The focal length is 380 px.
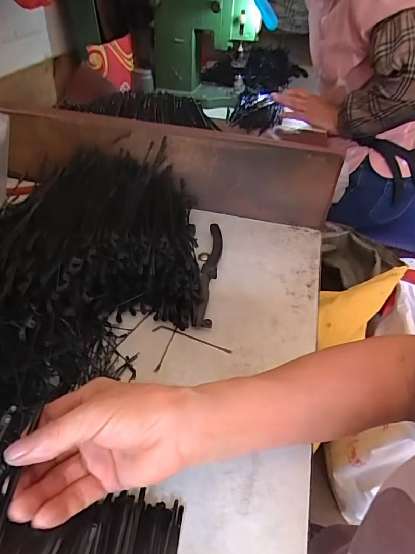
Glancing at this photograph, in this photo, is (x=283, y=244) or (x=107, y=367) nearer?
(x=107, y=367)

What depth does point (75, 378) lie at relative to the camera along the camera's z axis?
349mm

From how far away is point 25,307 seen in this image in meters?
0.368

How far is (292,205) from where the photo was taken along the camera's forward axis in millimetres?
548

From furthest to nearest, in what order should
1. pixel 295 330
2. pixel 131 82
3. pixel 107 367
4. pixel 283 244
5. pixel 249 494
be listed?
pixel 131 82
pixel 283 244
pixel 295 330
pixel 107 367
pixel 249 494

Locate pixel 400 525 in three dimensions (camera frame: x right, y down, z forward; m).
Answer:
(0.104, 0.134, 0.207)

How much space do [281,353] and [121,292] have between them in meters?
0.181

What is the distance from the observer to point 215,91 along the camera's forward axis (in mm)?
939

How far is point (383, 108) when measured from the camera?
0.734 m

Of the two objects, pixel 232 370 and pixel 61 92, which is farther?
pixel 61 92

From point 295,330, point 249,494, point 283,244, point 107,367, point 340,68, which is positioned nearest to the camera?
point 249,494

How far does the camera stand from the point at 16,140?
582 millimetres

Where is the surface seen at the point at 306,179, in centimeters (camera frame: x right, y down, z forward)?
(13.5, -13.2, 52.0)

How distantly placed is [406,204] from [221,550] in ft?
2.804

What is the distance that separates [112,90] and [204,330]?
679 millimetres

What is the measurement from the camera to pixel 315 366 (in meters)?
0.304

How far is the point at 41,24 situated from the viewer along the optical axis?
697 millimetres

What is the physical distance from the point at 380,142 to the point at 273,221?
44.5 cm

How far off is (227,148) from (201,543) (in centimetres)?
44.1

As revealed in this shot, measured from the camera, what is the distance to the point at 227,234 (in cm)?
54.2

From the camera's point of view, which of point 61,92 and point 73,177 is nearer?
point 73,177

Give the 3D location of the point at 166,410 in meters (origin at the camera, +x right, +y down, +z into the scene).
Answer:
(-0.026, 0.084, 0.241)

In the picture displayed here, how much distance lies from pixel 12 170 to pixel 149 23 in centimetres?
49.2
